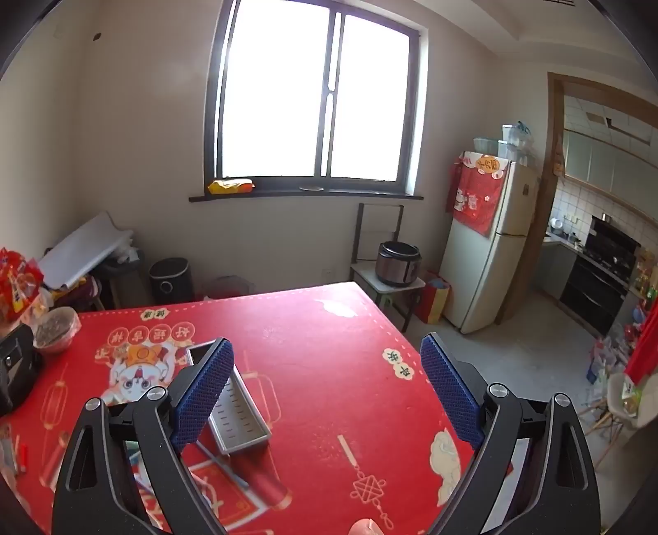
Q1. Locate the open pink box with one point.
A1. Not in view.

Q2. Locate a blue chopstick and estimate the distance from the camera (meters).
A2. Not visible.

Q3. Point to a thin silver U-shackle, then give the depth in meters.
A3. Not in view.

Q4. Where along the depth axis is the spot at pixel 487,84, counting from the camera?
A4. 1.40 metres.

